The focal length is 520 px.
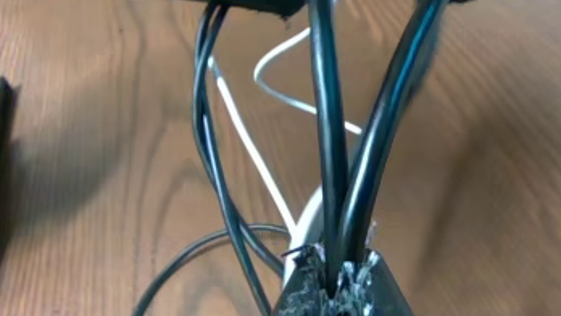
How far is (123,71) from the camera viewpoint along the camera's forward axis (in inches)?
23.46

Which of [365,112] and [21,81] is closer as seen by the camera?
[365,112]

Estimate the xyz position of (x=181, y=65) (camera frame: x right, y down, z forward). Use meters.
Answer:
(-0.107, -0.102, 0.578)

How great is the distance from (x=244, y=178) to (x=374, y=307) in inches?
14.32

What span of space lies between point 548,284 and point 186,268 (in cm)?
24.1

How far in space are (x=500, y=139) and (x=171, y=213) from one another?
0.871 feet

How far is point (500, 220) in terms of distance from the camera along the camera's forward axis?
349mm

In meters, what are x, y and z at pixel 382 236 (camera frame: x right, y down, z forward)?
(0.072, 0.054, 0.364)

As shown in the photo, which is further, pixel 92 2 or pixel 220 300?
pixel 92 2

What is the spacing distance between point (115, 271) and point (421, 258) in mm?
219

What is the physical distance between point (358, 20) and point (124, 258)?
341 millimetres

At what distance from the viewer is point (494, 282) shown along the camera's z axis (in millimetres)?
320

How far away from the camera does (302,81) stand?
0.509 m

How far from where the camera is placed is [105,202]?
0.453m

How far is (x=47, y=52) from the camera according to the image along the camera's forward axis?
26.28 inches

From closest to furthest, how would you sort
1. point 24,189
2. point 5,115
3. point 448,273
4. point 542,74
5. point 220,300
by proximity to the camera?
1. point 448,273
2. point 220,300
3. point 542,74
4. point 24,189
5. point 5,115

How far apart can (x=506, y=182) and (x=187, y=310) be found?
0.238 meters

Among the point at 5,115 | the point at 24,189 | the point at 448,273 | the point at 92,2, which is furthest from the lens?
the point at 92,2

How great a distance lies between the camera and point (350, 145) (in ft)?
1.398

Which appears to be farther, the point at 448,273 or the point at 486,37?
the point at 486,37

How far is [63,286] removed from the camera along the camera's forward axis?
15.82 inches

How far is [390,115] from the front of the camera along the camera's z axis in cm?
10.7

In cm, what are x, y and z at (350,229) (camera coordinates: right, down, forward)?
(1.3, 1.3, 9.6)
